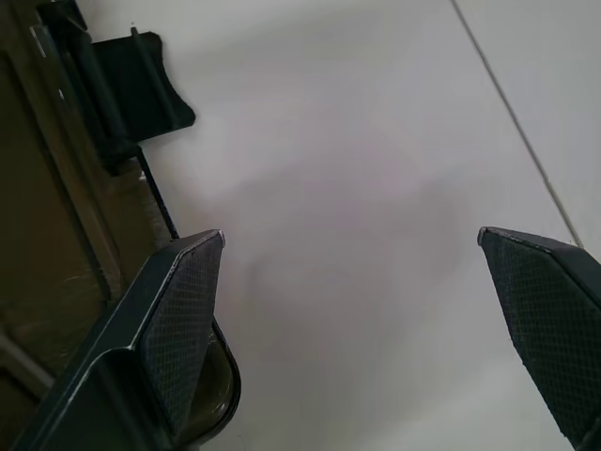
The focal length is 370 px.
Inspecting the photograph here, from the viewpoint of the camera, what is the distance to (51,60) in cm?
11.0

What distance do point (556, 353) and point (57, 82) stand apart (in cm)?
14.4

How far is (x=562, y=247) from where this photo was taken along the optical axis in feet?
0.247

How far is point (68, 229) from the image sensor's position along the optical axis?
0.100 meters

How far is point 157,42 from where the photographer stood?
12.5 centimetres

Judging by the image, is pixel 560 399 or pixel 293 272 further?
pixel 293 272

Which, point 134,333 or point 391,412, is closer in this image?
point 134,333

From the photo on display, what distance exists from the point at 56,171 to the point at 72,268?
2.9 cm

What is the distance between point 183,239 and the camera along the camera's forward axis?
8.9 centimetres

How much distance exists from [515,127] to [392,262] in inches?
3.54

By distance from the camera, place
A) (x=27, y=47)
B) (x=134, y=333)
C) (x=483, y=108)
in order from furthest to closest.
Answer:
(x=483, y=108) → (x=27, y=47) → (x=134, y=333)

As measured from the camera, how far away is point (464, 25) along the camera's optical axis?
0.166 m

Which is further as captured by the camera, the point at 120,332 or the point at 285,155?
the point at 285,155

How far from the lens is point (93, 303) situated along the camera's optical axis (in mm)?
97

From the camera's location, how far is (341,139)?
5.40 inches

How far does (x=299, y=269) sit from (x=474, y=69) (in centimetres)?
12.1

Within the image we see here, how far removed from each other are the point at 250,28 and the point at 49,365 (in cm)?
12.5

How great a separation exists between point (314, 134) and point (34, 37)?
92 mm

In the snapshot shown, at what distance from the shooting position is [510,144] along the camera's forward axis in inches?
6.26

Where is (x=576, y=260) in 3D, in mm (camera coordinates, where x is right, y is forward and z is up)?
(54, 71, -7)

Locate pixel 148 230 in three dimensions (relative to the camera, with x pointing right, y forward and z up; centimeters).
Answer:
(-4.3, 10.8, -0.2)

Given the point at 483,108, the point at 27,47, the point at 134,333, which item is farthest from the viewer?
the point at 483,108

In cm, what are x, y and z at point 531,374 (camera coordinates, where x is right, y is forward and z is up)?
(5.0, 7.8, -3.2)
